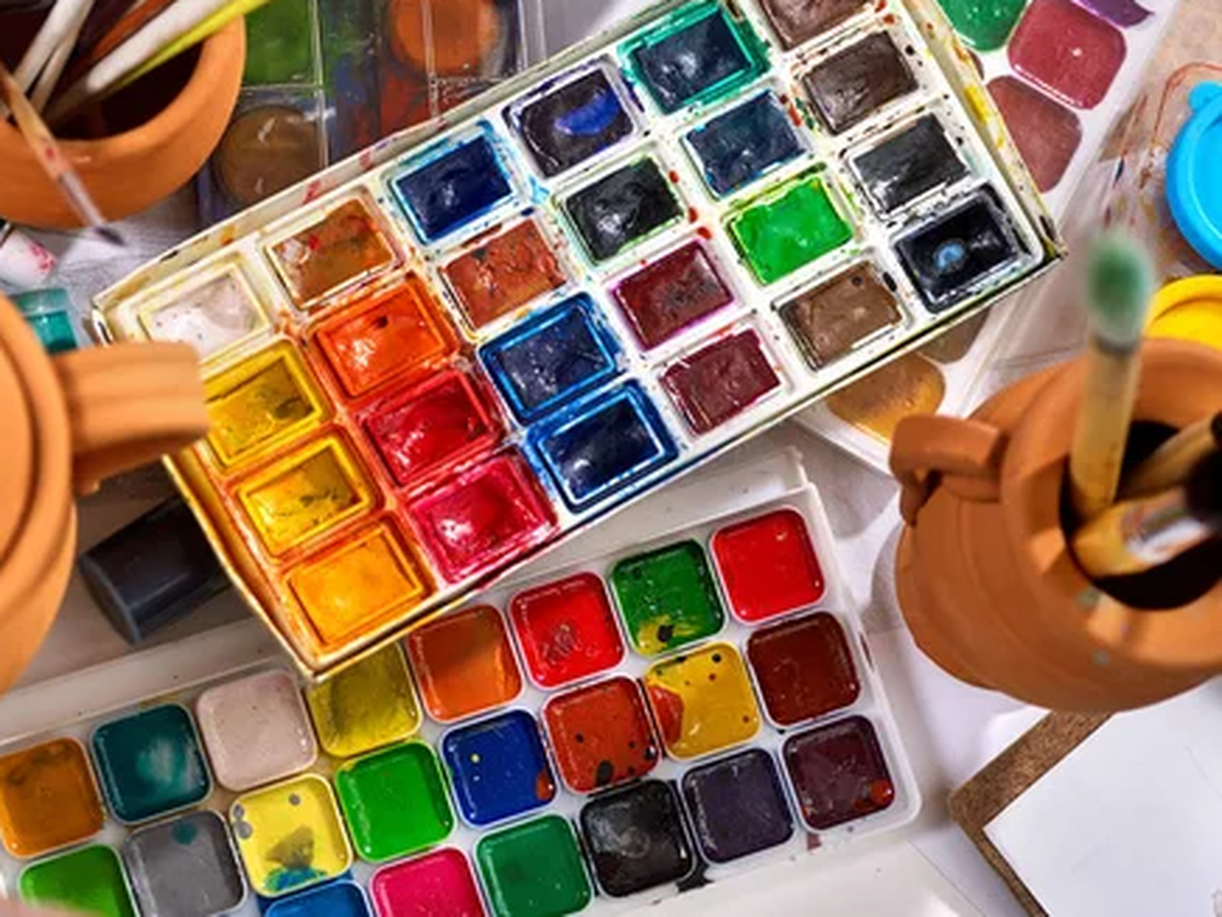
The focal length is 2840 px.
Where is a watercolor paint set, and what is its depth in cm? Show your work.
Pixel: (584, 290)
Edges: (189, 492), (971, 79)
Span in pixels = √((971 - 189)² + (492 - 79)²) = 884 px
Real span ≈ 21.4 cm
Distance from the camera = focal length × real span / span in pixels = 2840 × 21.4 / 884 = 68.8 cm
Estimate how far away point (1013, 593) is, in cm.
61.9
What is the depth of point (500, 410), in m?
0.685
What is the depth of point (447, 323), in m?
0.683
